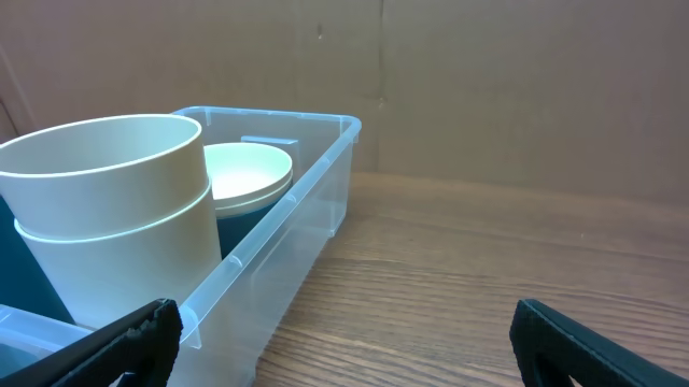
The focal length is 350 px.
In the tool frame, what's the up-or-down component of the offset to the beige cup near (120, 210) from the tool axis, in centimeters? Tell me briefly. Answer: Estimate: 0.4 cm up.
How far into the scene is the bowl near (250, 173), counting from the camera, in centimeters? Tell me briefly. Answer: The camera is 47.2 cm from the bowl near (250, 173).
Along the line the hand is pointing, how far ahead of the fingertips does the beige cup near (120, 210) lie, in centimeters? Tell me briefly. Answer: 5.6 cm more.
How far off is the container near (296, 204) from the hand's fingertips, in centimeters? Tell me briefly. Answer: Around 17.6 cm, I'd say.
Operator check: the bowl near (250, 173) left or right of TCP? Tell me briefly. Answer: Left, I think.
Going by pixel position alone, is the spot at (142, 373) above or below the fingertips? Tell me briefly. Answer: The spot at (142, 373) appears below the fingertips in the picture.
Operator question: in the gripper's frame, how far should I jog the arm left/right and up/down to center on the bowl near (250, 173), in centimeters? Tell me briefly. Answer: You'd move 12.6 cm left and 10.2 cm down.
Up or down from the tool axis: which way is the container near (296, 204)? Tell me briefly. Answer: Go down.
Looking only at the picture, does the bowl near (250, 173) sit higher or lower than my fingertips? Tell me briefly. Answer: In the picture, the bowl near (250, 173) appears higher than the fingertips.
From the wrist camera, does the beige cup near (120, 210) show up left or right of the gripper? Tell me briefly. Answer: Pretty sure it's left.
